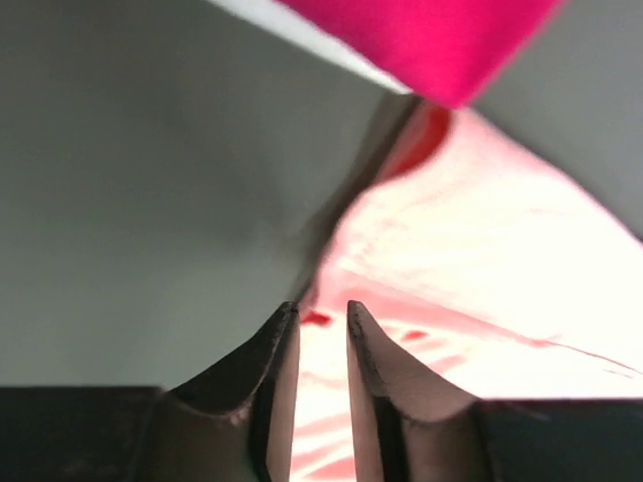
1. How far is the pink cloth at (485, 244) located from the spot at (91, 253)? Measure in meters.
0.158 meters
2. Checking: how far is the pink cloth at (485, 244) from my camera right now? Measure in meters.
0.200 meters
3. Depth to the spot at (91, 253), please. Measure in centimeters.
14.1 centimeters
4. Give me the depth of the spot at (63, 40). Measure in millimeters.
109 millimeters
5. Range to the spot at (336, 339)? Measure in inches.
7.7 inches
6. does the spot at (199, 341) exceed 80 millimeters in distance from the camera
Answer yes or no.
yes
